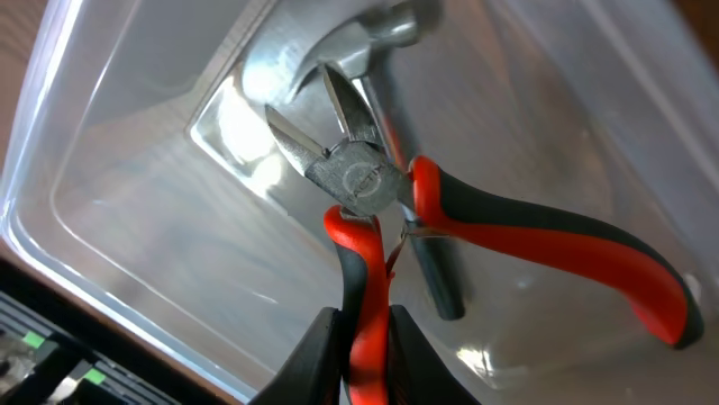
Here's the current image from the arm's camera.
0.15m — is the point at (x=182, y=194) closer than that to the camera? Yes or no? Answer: No
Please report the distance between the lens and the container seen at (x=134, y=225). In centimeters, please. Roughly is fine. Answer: It's 26cm away.
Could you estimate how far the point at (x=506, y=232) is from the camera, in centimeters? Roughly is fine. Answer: I'd say 8cm.
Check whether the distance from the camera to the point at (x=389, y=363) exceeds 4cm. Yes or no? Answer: Yes
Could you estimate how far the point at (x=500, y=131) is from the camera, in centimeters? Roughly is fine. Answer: Depth: 18cm.
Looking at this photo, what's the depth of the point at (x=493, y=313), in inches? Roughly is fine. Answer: I'd estimate 10in.
